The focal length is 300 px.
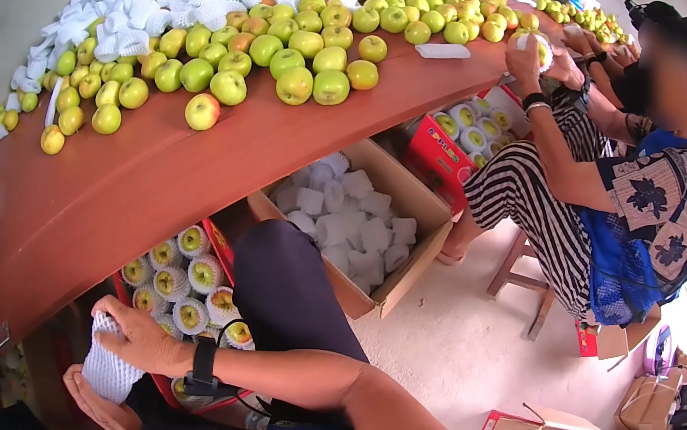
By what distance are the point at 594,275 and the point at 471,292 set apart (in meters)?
0.429

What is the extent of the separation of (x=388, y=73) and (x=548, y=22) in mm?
1130

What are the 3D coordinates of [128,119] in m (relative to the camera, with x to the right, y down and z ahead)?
(-0.430, -0.188, 0.458)

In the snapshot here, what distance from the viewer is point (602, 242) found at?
0.425 m

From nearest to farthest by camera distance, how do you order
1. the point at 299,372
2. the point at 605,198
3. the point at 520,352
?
the point at 299,372
the point at 605,198
the point at 520,352

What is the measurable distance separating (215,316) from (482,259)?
78.5 centimetres

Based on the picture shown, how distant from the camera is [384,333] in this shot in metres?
0.783

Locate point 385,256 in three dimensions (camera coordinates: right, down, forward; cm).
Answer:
(11.3, 11.1, 78.6)

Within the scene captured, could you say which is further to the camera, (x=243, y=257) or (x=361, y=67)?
(x=361, y=67)

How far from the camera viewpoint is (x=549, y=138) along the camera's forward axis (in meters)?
0.442

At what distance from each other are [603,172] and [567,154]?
82mm

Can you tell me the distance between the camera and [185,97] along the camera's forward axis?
0.492 m

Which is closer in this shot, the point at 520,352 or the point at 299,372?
the point at 299,372

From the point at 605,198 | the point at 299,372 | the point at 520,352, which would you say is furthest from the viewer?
the point at 520,352

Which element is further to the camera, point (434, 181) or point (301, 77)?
point (434, 181)

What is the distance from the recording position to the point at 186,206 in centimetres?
43.6

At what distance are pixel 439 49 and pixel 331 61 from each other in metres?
0.280

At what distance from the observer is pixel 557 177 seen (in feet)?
1.449

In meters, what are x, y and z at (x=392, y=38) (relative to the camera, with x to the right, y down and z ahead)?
(0.113, -0.417, 0.608)

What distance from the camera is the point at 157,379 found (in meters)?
0.444

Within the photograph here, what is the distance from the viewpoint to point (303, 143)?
19.30 inches

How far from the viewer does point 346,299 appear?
1.983ft

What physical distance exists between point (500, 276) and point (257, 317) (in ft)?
2.615
